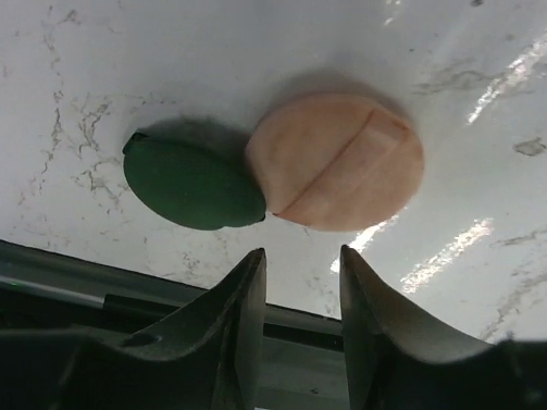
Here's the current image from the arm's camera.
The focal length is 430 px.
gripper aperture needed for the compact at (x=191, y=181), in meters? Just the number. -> 0.051
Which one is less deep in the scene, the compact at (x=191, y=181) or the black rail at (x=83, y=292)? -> compact
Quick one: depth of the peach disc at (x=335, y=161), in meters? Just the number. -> 0.134
